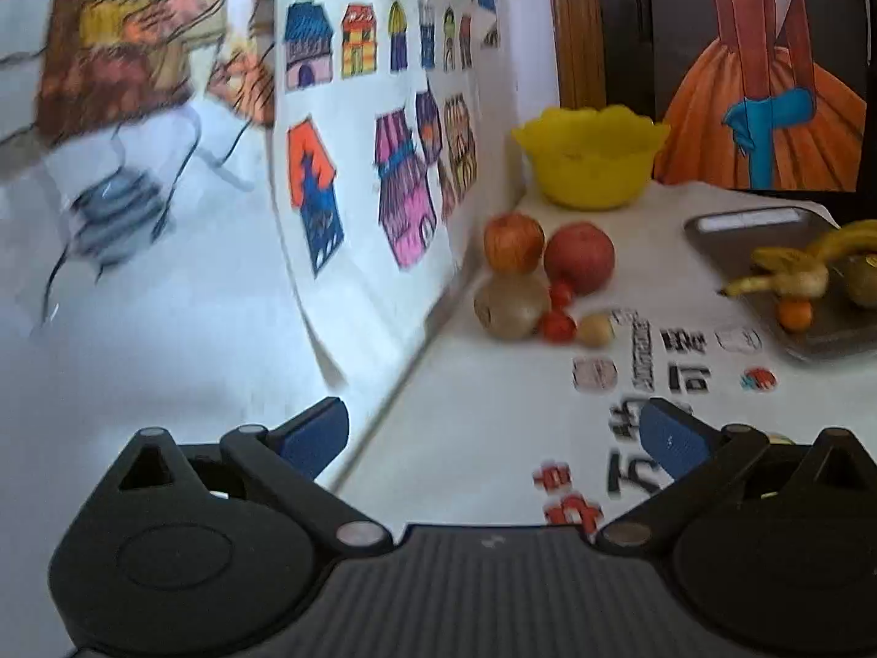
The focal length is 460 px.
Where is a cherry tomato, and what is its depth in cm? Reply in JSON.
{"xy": [557, 326], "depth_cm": 35.5}
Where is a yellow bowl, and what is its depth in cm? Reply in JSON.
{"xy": [588, 174], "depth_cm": 55.7}
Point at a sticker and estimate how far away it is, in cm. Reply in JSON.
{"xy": [312, 171], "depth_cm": 22.2}
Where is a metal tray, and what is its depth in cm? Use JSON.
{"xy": [844, 329], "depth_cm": 32.7}
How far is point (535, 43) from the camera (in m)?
0.652
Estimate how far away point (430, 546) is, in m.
0.055
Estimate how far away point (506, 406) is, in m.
0.304
